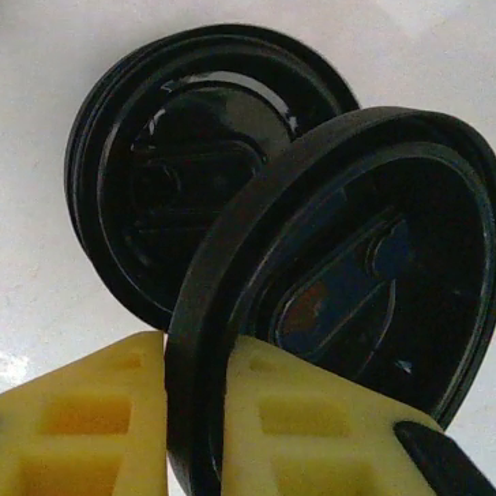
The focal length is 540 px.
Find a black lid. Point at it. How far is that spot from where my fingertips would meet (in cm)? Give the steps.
Where the fingertips would meet: at (195, 362), depth ≈ 9.4 cm
Black lid: at (186, 119), depth ≈ 15.3 cm
Forward = object depth - fingertip depth = 15.3 - 9.4 = 5.9 cm
Right of the fingertips ≈ -0.2 cm
Down from the fingertips ≈ -4.8 cm
Distance = √(forward² + right² + down²) = √(5.9² + (-0.2)² + (-4.8)²) = 7.6 cm
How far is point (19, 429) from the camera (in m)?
0.06
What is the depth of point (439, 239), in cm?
11.8
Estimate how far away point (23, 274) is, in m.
0.19
